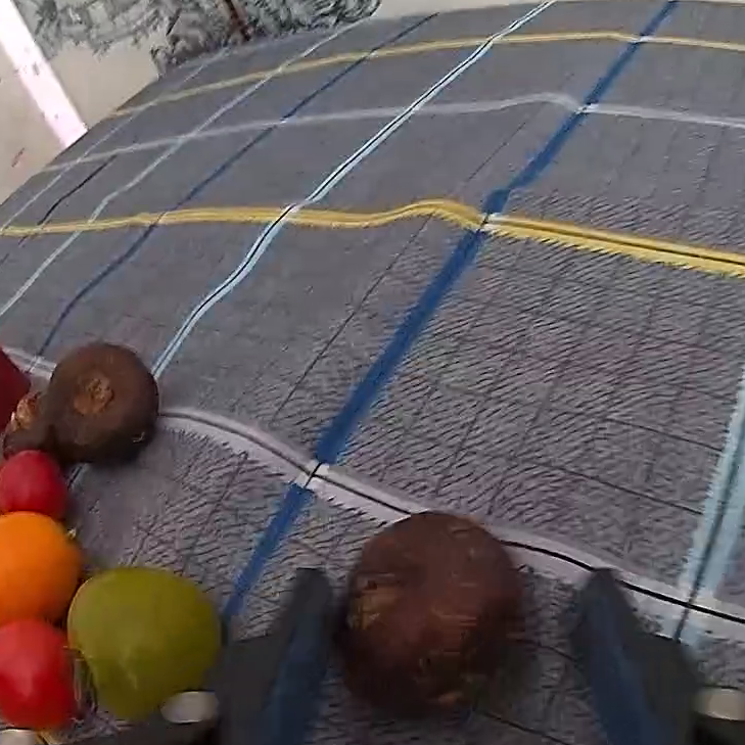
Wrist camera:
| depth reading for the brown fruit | 3.9 in |
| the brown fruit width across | 1.2 in |
